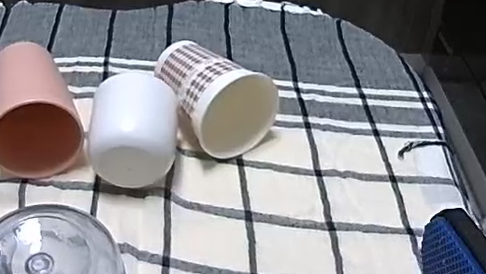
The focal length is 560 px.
Query: Is the strip of image to the left of the white cup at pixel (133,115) narrower than the strip to its right?
Result: yes
Query: The white cup would vanish from the frame earliest under a pan in which direction, left or right?
Result: right
